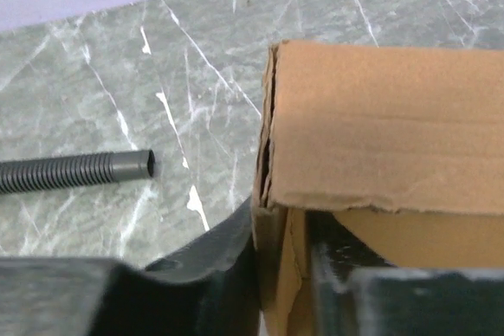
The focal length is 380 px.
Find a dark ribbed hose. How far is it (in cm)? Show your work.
Location: (14, 177)
Edges: (44, 158), (46, 188)
Apparent size = √((46 - 44)² + (188 - 158)²) = 30 px
Real size ≈ 2.3 cm
Distance = focal length × real size / apparent size = 380 × 2.3 / 30 = 29.1 cm
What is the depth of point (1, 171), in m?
0.271
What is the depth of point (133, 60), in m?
0.377
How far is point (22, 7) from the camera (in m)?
0.393
